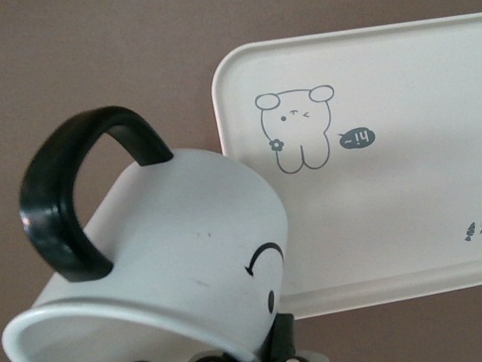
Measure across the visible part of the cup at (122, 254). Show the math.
Physical size ≈ 8.2 cm
Opposite edges: (34, 244), (281, 272)
Size in the image = √((281 - 34)² + (272 - 244)²) = 249 px
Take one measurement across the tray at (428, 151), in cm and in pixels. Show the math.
Physical size ≈ 22.1 cm
Opposite edges: (404, 22), (440, 291)
Size in the image = √((440 - 404)² + (291 - 22)²) = 271 px
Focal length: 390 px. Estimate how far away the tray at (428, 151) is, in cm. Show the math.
Distance = focal length · physical size / size in the image = 390 · 22.1 / 271 = 31.8 cm
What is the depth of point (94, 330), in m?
0.15
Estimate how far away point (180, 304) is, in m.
0.11
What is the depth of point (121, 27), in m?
0.27
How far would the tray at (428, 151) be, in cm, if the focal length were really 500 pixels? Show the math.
Distance = focal length · physical size / size in the image = 500 · 22.1 / 271 = 40.8 cm
